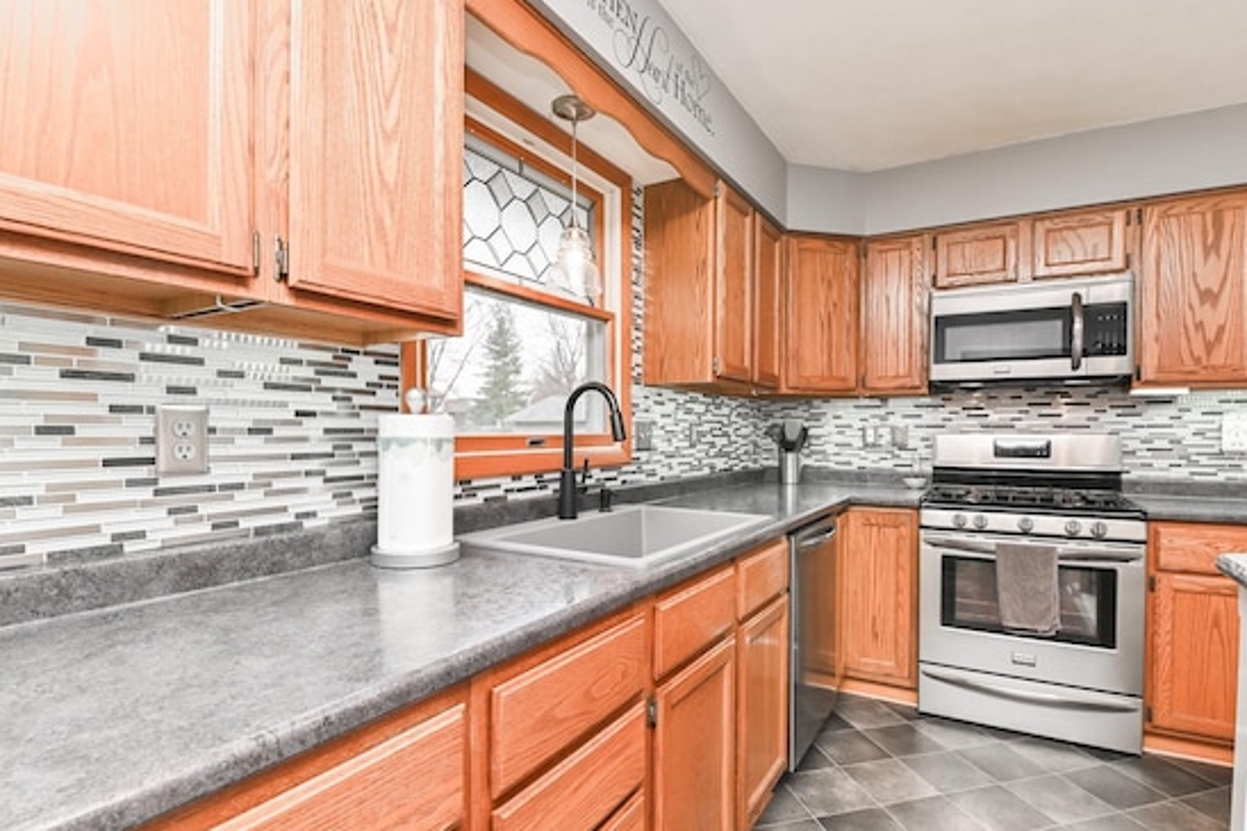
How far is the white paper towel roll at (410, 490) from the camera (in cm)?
133.3
